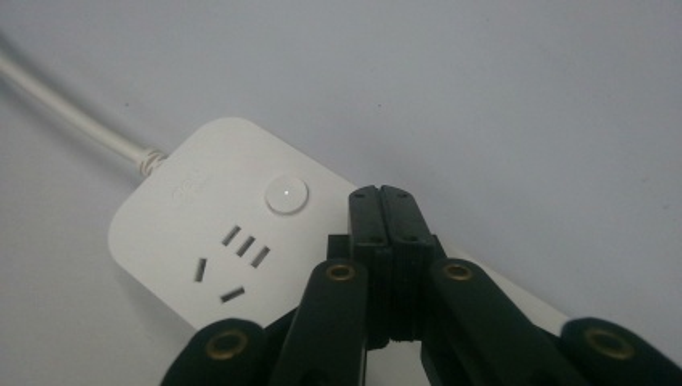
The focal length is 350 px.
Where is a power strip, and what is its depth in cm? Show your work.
Pixel: (224, 224)
Edges: (172, 310), (283, 144)
Size in the image = sqrt((283 - 172)**2 + (310 - 144)**2) = 200 px
Actual size ~ 6.6 cm
Depth = focal length * actual size / size in the image = 350 * 6.6 / 200 = 11.6 cm
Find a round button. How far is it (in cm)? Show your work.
Pixel: (287, 188)
Edges: (266, 194), (308, 194)
Size in the image = 308 - 266 = 42 px
Actual size ~ 1.4 cm
Depth = focal length * actual size / size in the image = 350 * 1.4 / 42 = 11.7 cm
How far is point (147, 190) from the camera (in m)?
0.123
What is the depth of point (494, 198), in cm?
15.5
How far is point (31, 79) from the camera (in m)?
0.154
